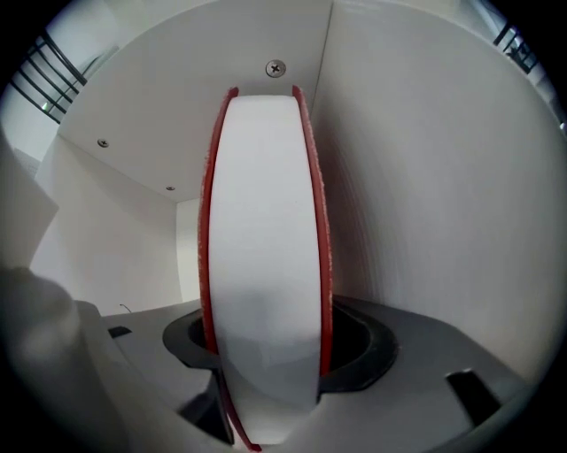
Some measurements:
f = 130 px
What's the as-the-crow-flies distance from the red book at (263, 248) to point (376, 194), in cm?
about 6 cm

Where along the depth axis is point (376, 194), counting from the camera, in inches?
about 2 in

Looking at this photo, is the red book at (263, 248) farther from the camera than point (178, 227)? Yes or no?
no

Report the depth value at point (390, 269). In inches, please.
about 2 in

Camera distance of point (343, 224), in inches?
about 3 in

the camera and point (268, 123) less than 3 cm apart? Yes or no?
no

